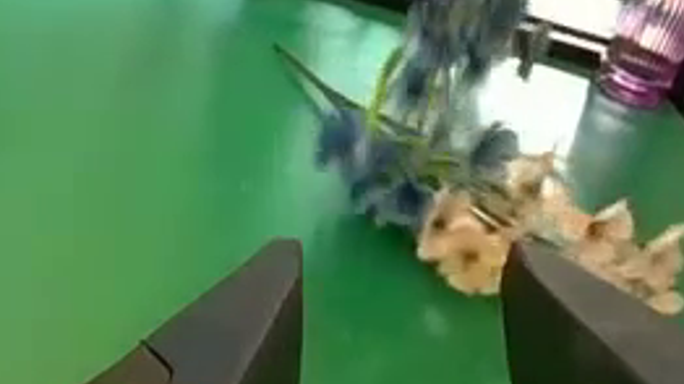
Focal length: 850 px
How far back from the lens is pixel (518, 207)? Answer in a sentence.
It's roughly 407mm from the lens.
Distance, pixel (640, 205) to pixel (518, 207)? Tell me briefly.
approx 192mm
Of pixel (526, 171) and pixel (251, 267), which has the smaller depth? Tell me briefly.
Pixel (251, 267).
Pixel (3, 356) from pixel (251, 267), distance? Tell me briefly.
Estimated: 235mm.
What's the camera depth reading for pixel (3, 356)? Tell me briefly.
Approximately 295mm.
